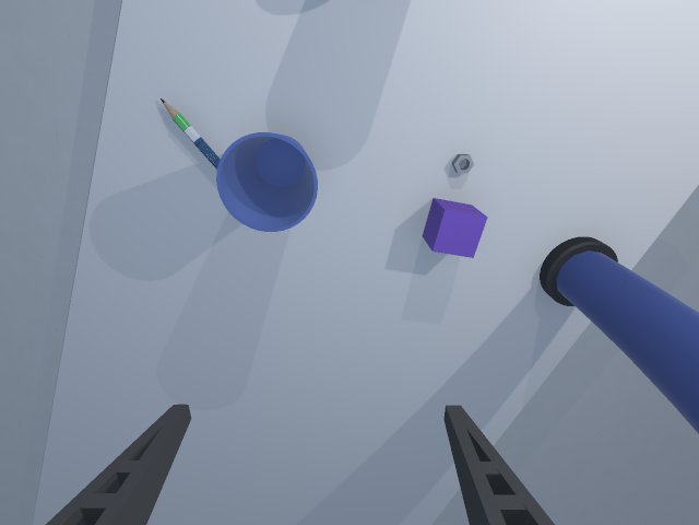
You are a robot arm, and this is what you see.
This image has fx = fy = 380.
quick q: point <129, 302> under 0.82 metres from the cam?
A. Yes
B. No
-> A.
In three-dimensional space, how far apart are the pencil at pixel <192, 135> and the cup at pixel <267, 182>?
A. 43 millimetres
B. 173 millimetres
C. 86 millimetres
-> C.
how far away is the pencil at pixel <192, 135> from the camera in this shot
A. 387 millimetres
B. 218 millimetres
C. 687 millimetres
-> A.
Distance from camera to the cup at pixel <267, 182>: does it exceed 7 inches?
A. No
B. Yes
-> B.
